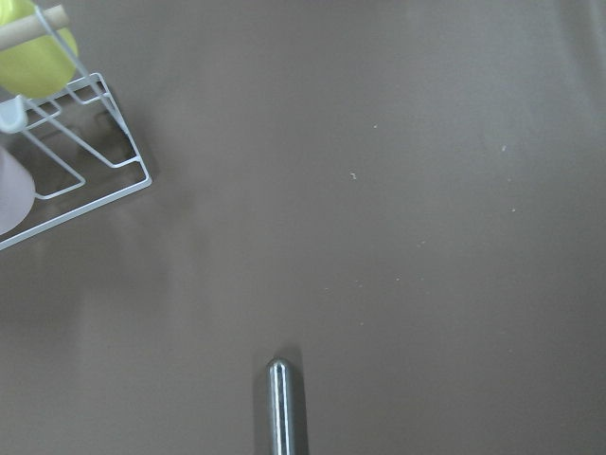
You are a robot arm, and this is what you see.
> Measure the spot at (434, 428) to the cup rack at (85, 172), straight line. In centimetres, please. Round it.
43 cm
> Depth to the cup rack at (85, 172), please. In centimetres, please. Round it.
45 cm
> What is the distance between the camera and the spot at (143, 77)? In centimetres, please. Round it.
48 cm
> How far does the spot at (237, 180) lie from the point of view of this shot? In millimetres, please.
460 mm
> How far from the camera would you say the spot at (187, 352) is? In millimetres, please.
419 mm
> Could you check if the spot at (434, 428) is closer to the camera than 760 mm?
yes
